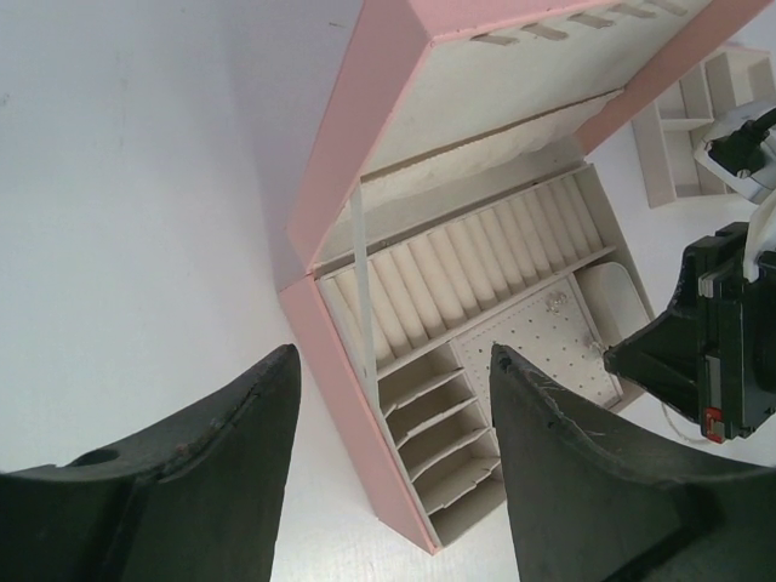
After going 5 cm forward, am I still short of the box lid? Return JSON. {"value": true}
left/right distance from the fingertips to the box lid
In cm, please. Return JSON. Count right as positive. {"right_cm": 3.3}
